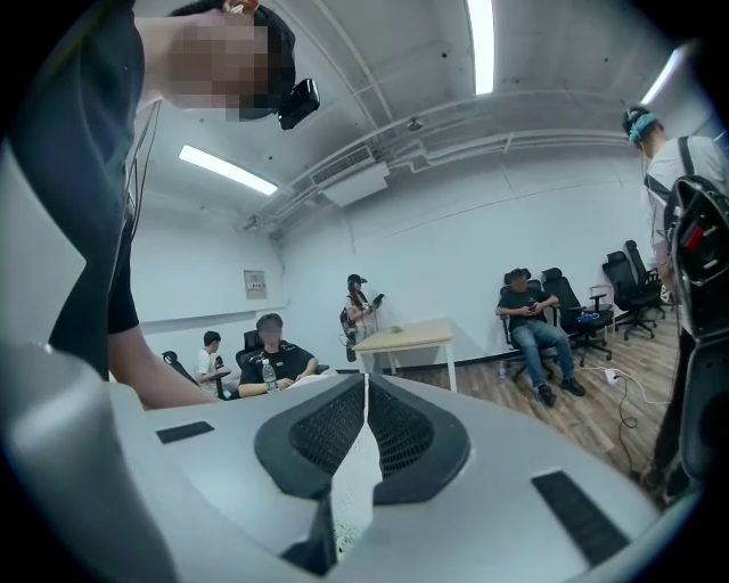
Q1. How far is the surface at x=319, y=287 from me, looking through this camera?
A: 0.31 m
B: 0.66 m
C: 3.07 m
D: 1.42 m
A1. C: 3.07 m

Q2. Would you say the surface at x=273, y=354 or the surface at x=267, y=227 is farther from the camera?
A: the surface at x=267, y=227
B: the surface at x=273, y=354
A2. A: the surface at x=267, y=227

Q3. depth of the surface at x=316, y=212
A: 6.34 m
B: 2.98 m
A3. B: 2.98 m

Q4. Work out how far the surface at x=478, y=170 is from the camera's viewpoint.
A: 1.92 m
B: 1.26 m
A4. A: 1.92 m

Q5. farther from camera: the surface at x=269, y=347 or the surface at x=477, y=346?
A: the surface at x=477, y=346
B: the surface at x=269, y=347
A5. A: the surface at x=477, y=346

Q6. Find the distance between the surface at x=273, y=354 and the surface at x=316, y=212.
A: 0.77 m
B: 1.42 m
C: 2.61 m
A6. C: 2.61 m

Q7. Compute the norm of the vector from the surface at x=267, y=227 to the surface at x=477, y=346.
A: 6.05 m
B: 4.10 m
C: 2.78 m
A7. B: 4.10 m

